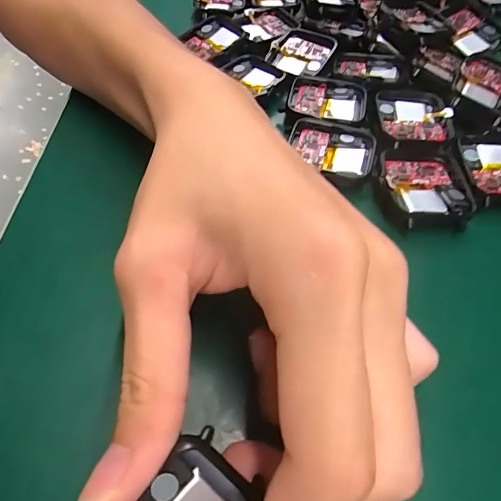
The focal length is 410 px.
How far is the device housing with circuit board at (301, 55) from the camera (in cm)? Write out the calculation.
Opposite edges: (269, 52), (334, 52)
Physical span ≈ 4.1 cm
Span in the image = 334 - 269 = 65 px
Depth = focal length · physical span / span in the image = 410 · 4.1 / 65 = 25.9 cm
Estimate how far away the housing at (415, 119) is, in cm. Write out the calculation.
Opposite edges: (373, 124), (452, 124)
Physical span ≈ 4.3 cm
Span in the image = 452 - 373 = 79 px
Depth = focal length · physical span / span in the image = 410 · 4.3 / 79 = 22.3 cm
